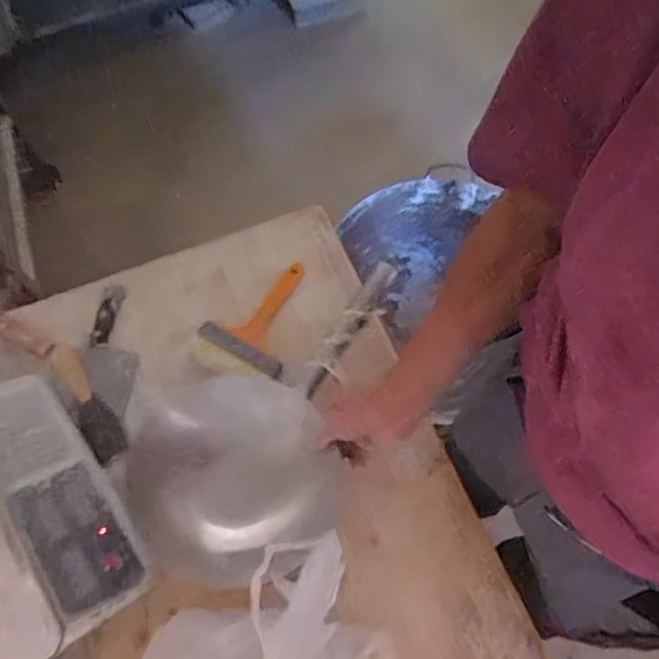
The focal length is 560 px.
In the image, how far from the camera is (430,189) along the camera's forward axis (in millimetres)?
1152

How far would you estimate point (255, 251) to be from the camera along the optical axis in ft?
2.792

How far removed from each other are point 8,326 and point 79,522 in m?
0.325

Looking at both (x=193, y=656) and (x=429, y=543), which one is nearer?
(x=193, y=656)

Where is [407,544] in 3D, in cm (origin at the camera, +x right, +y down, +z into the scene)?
(10.1, 27.9, 73.2)

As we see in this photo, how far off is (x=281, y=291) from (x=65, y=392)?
327 mm

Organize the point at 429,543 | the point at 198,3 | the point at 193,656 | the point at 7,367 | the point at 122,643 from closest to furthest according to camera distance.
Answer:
the point at 193,656 → the point at 122,643 → the point at 429,543 → the point at 7,367 → the point at 198,3

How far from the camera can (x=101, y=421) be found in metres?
0.739

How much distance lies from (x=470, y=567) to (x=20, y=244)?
3.304 feet

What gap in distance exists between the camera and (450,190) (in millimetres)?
1152

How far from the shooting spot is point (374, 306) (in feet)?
2.383

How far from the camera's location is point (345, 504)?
735mm

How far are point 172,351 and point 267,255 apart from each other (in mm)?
201

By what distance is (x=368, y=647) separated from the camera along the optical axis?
653 millimetres

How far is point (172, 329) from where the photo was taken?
0.819 m

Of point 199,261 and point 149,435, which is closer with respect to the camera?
point 149,435

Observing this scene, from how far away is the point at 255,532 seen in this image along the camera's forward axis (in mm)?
604

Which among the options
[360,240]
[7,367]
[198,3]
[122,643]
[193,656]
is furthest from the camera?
[198,3]

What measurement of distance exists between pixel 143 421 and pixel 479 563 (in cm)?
45.7

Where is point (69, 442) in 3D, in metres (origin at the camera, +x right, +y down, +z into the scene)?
(-0.329, 0.143, 0.712)

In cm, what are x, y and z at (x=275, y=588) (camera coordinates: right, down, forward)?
(-5.0, 24.3, 52.7)

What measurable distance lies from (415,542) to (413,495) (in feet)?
0.191

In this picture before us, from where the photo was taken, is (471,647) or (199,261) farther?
(199,261)
